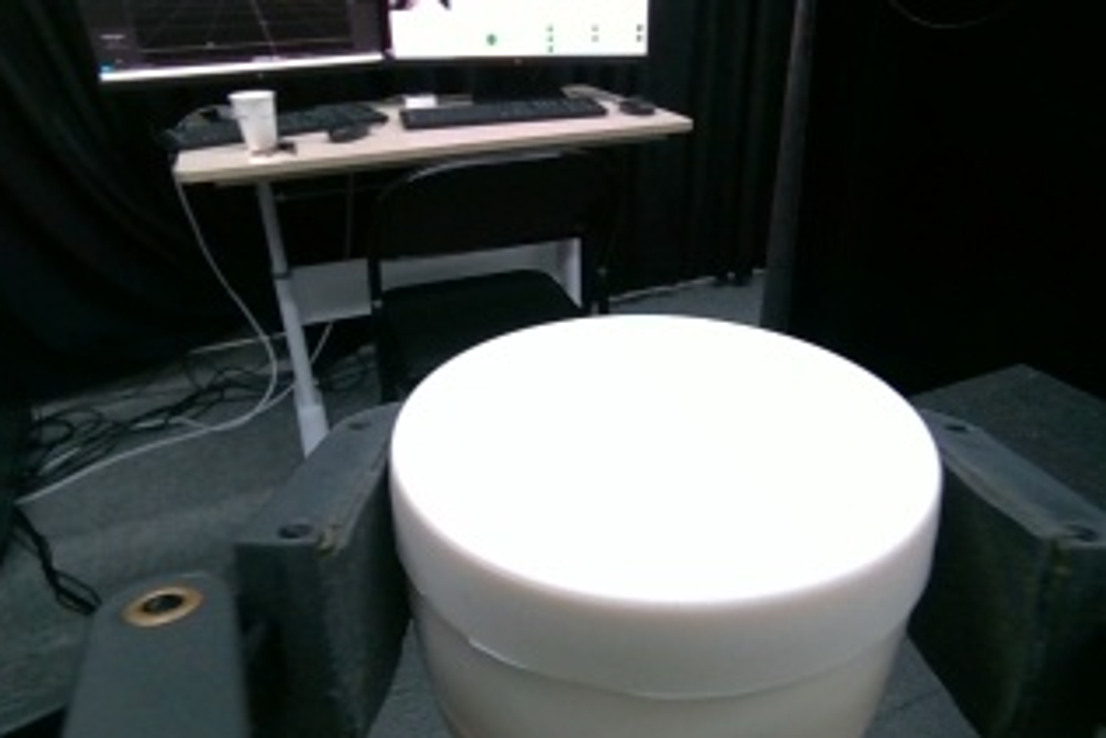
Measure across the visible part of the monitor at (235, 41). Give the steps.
Actual size ≈ 57.3 cm
Edge pixels: (92, 41), (383, 41)
Size in pixels = 383 − 92 = 291 px
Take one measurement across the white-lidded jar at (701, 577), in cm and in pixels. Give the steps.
Actual size ≈ 4.2 cm
Edge pixels: (411, 577), (925, 577)
Size in pixels = 925 − 411 = 514 px
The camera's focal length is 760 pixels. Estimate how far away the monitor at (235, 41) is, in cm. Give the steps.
Distance = focal length × actual size ÷ size in pixels = 760 × 57.3 ÷ 291 = 149.6 cm
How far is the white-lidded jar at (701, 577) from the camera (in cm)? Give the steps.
Distance = focal length × actual size ÷ size in pixels = 760 × 4.2 ÷ 514 = 6.2 cm
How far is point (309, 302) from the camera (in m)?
1.879
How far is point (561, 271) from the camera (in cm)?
198.2
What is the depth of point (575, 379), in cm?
7.5
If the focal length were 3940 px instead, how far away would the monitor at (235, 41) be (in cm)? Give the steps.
Distance = focal length × actual size ÷ size in pixels = 3940 × 57.3 ÷ 291 = 775.8 cm
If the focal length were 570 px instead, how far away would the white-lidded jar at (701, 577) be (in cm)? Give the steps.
Distance = focal length × actual size ÷ size in pixels = 570 × 4.2 ÷ 514 = 4.7 cm
